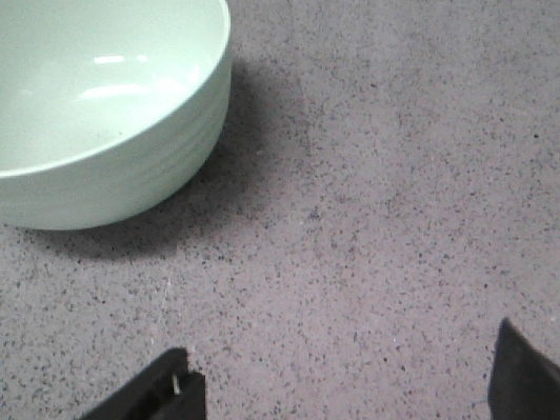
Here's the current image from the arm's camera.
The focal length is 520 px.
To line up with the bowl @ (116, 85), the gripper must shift left.
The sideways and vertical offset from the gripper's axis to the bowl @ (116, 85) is 16.3 centimetres left and 4.2 centimetres up.
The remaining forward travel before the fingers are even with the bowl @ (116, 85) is 29.4 centimetres.
